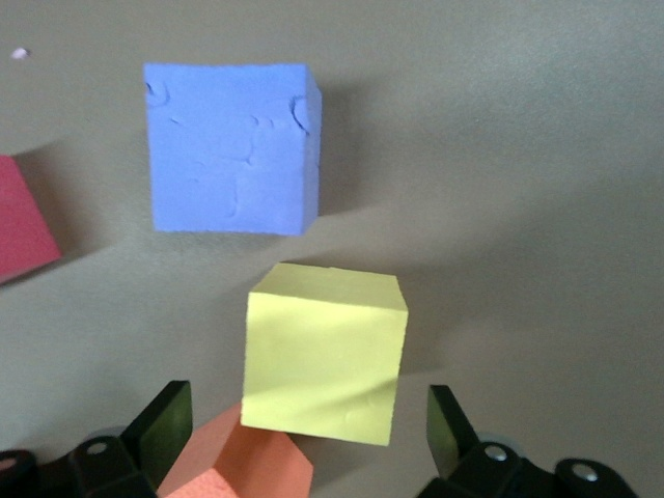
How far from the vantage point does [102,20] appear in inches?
7.83

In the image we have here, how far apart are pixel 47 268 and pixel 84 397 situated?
81mm

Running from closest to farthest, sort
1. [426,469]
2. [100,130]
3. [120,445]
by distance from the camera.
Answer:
[120,445] → [100,130] → [426,469]

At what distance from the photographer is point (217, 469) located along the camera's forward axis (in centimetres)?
17.5

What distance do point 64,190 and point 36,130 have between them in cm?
3.3

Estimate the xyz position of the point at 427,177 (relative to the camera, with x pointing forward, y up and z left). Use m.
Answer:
(0.205, 0.038, -0.047)

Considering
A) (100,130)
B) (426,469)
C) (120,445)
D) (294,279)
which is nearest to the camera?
(120,445)

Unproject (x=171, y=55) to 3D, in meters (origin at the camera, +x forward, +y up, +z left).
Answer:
(0.200, 0.099, 0.082)

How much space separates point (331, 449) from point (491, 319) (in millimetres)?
121

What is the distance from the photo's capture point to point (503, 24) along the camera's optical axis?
0.621 feet

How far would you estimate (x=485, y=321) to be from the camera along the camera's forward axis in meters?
0.218

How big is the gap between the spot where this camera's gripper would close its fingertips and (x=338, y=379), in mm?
16

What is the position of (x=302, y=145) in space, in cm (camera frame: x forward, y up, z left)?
(14.9, 4.0, 1.2)

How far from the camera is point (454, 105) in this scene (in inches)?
7.77

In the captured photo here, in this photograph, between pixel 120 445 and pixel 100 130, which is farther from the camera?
pixel 100 130

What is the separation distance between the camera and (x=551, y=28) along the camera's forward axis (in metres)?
0.189

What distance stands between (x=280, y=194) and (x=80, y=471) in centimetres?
10.2

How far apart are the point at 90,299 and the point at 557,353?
0.864 ft

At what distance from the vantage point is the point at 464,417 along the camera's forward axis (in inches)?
4.93

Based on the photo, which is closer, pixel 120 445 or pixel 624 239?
pixel 120 445

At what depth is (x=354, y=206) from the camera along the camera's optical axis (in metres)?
0.210

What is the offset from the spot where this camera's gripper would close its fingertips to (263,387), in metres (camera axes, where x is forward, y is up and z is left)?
(0.003, 0.007, 0.020)

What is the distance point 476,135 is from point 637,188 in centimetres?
8.5

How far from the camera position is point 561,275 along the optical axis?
0.690ft

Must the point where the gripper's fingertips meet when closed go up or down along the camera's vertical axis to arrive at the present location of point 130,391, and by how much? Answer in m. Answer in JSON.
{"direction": "down", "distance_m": 0.020}

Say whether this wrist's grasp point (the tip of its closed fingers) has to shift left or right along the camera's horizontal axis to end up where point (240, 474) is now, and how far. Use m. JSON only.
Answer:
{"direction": "left", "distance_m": 0.034}
